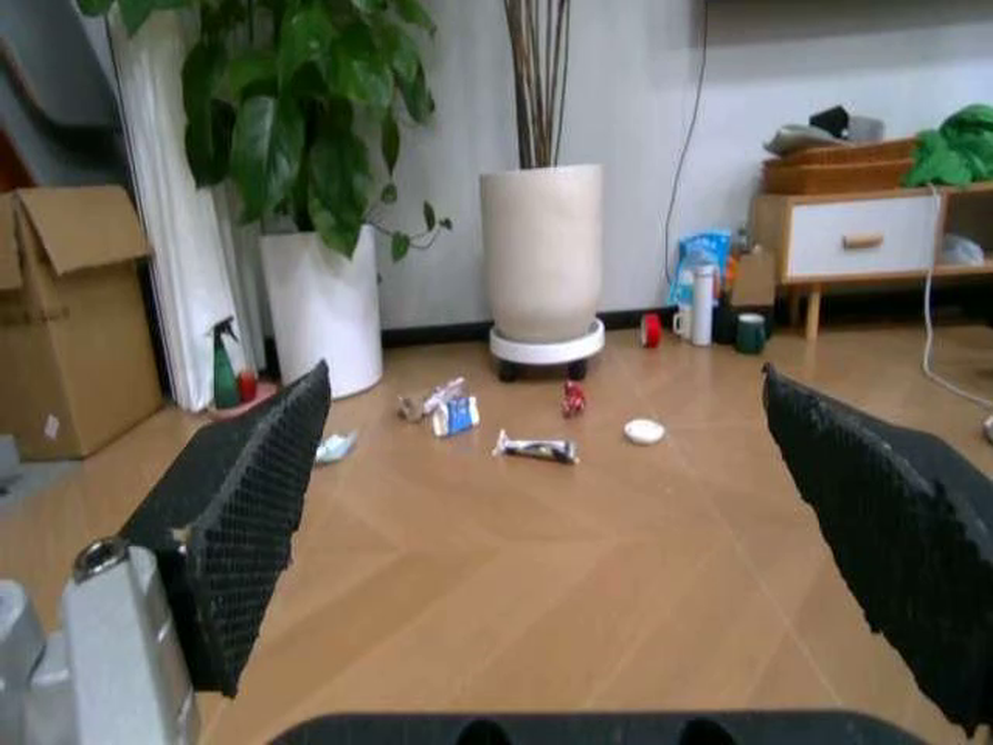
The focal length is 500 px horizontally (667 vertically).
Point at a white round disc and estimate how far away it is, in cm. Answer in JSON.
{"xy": [643, 430], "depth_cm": 123.4}
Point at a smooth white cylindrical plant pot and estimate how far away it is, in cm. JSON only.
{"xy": [543, 213], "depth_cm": 147.4}
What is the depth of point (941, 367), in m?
1.460
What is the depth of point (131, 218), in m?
1.510
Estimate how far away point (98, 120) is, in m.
1.643
